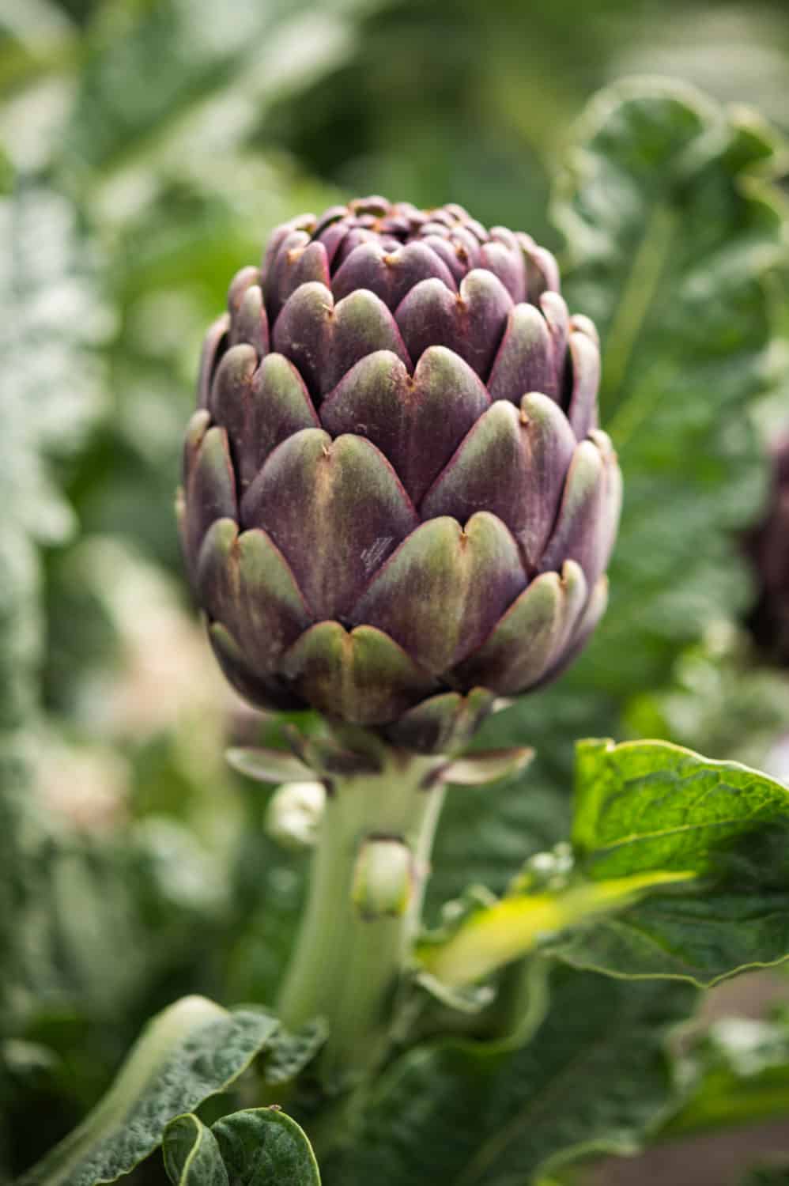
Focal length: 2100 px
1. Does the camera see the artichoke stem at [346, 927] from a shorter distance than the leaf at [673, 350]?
Yep
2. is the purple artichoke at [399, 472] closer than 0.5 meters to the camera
Yep
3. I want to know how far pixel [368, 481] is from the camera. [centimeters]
It's roughly 38.5 centimeters from the lens.
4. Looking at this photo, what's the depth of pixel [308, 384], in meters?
0.392 meters.
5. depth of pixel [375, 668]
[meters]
Roughly 0.395 meters.
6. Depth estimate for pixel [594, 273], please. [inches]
Approximately 20.6 inches.
